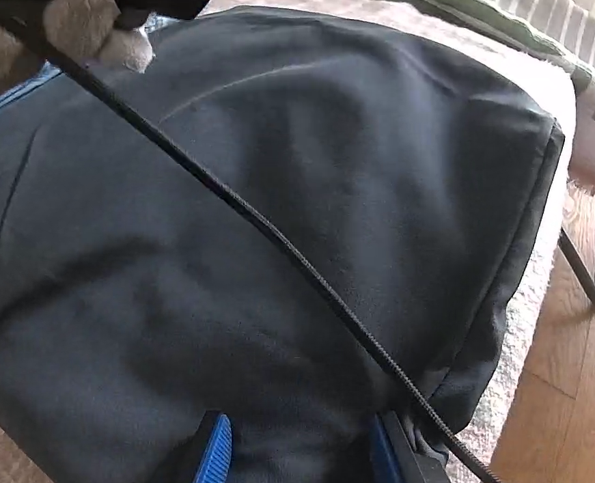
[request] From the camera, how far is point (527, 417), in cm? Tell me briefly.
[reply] The camera depth at point (527, 417) is 61.6 centimetres.
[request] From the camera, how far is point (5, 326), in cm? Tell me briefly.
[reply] The camera depth at point (5, 326) is 11.9 centimetres.
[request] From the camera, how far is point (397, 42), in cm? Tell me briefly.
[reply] The camera depth at point (397, 42) is 20.6 centimetres.
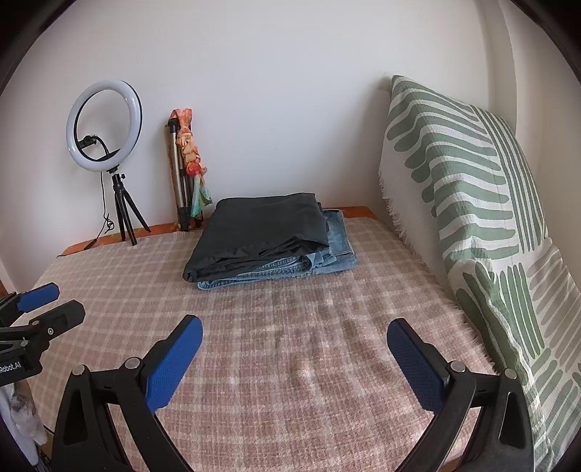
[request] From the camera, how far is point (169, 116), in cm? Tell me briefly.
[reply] The camera depth at point (169, 116) is 44.2 centimetres.
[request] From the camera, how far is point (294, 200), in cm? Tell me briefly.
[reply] The camera depth at point (294, 200) is 47.0 centimetres.
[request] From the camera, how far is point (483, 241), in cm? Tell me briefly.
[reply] The camera depth at point (483, 241) is 34.6 centimetres.
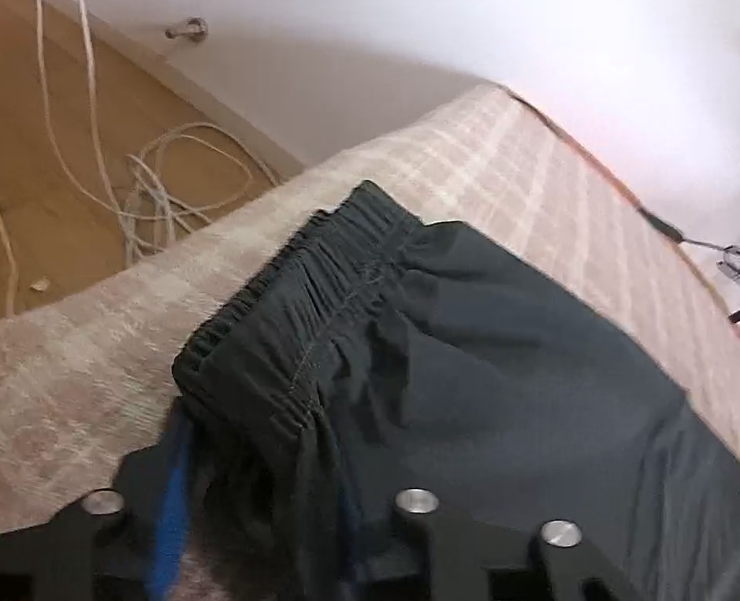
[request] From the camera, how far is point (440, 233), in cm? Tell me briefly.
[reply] The camera depth at point (440, 233) is 16.6 centimetres.
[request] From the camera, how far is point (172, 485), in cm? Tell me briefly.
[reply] The camera depth at point (172, 485) is 7.7 centimetres.
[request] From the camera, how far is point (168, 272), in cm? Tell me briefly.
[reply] The camera depth at point (168, 272) is 14.7 centimetres.
